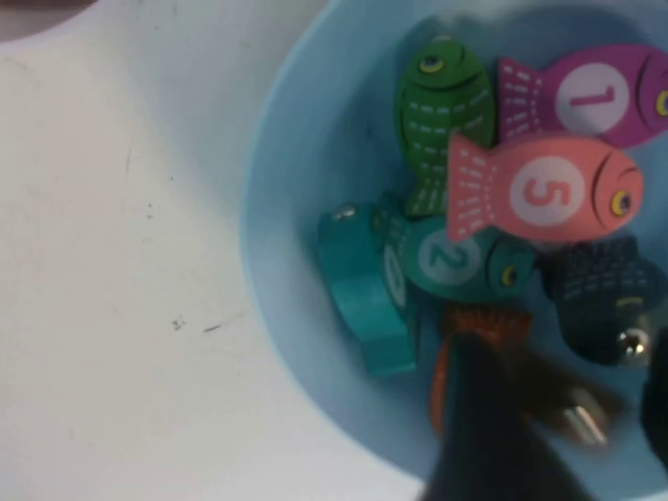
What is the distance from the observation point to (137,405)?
0.726ft

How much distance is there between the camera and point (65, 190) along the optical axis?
0.201 m

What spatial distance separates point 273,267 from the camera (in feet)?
0.469

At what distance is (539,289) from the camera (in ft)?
0.530

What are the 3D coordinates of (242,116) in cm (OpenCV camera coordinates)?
(-2.4, -4.1, 18.1)

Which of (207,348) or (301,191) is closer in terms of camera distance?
(301,191)

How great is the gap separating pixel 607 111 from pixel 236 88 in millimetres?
97

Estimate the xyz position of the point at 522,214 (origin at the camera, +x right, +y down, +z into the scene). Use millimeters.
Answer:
(44, -10, 142)

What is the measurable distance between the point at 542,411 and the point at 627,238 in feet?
0.153

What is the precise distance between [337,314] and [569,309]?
55mm

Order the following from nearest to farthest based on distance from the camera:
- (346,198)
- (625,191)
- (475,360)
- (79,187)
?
(475,360) < (625,191) < (346,198) < (79,187)

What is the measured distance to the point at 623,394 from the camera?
5.96 inches

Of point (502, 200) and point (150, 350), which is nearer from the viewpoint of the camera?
point (502, 200)

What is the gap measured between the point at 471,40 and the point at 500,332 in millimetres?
72

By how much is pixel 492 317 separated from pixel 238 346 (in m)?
0.086

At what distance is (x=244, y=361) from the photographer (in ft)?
0.686

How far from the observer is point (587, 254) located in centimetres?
15.2

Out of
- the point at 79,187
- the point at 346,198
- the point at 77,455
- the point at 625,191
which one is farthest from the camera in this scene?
the point at 77,455

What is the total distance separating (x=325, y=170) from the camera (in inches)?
6.32

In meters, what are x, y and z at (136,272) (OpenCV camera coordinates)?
(-0.062, 0.005, 0.206)

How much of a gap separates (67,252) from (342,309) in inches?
4.19

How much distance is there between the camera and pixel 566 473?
2.71 inches
